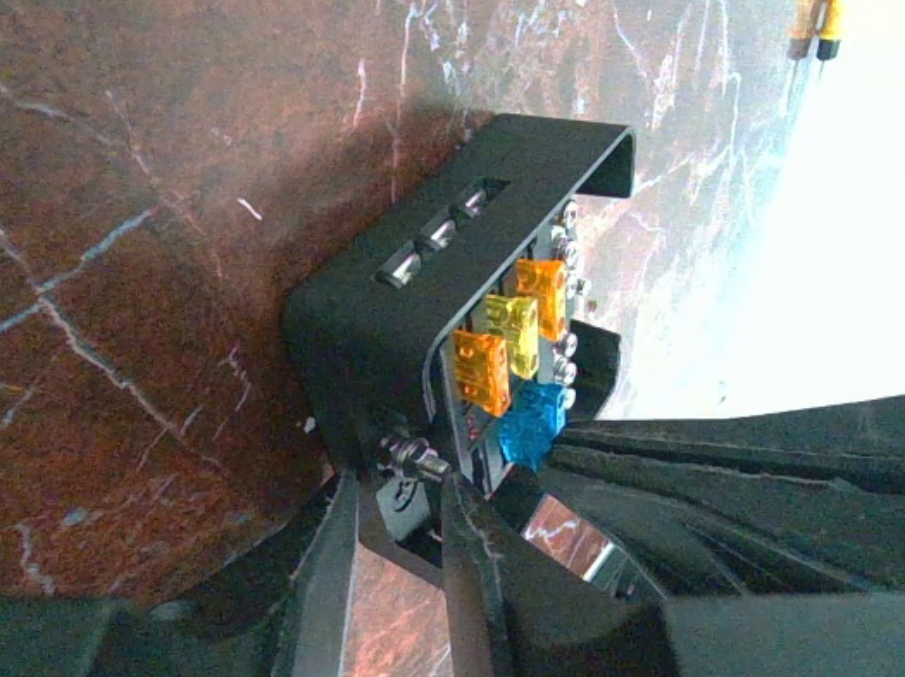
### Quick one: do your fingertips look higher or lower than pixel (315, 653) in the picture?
higher

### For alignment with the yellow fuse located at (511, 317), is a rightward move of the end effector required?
yes

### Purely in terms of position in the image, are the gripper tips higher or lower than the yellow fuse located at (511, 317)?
lower

